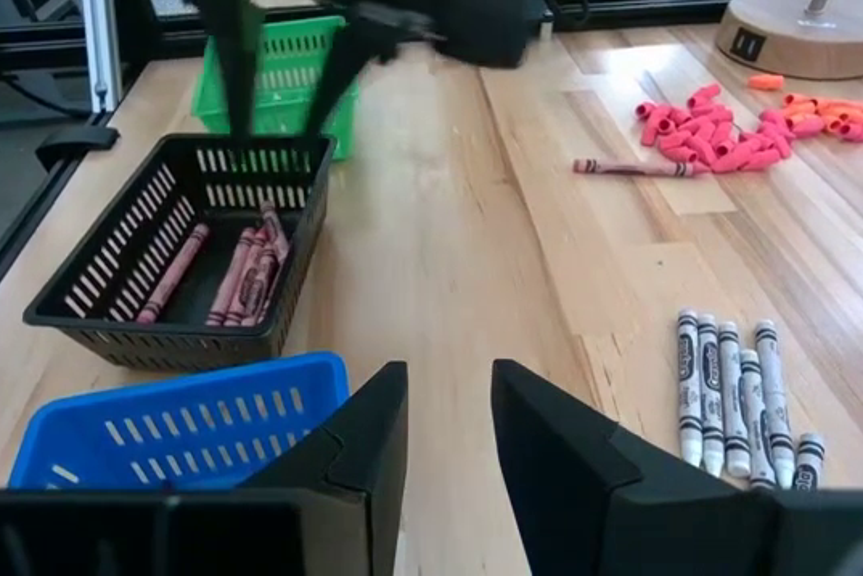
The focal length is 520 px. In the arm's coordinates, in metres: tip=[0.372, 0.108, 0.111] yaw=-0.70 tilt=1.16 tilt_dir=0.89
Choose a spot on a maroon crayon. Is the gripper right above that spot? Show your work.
Maroon crayon: at (175, 271)
Where the gripper would land: (450, 574)
Error right in the image ≈ -0.150 m
Error up in the image ≈ 0.158 m
Image right, in the arm's axes = (cos(yaw), sin(yaw)) = (cos(-0.70), sin(-0.70)) = (0.765, -0.644)
Image up, in the arm's axes = (-sin(yaw), cos(yaw)) = (0.644, 0.765)
Move = error right × image right + error up × image up = -0.150 × (0.765, -0.644) + 0.158 × (0.644, 0.765) = (-0.013, 0.217) m
New position = tip + move = (0.372, 0.108) + (-0.013, 0.217) = (0.359, 0.325) m
Length of the move = √((-0.013)² + 0.217²) = 0.217 m
Lined up (within 0.02 m)? 0.217 ≥ 0.02, so no
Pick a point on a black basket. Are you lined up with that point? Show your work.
Black basket: at (196, 184)
Where the gripper would land: (450, 574)
Error right in the image ≈ -0.152 m
Error up in the image ≈ 0.224 m
Image right, in the arm's axes = (cos(yaw), sin(yaw)) = (cos(-0.70), sin(-0.70)) = (0.765, -0.644)
Image up, in the arm's axes = (-sin(yaw), cos(yaw)) = (0.644, 0.765)
Move = error right × image right + error up × image up = -0.152 × (0.765, -0.644) + 0.224 × (0.644, 0.765) = (0.028, 0.269) m
New position = tip + move = (0.372, 0.108) + (0.028, 0.269) = (0.400, 0.377) m
Length of the move = √(0.028² + 0.269²) = 0.270 m
Lined up (within 0.02 m)? 0.270 ≥ 0.02, so no
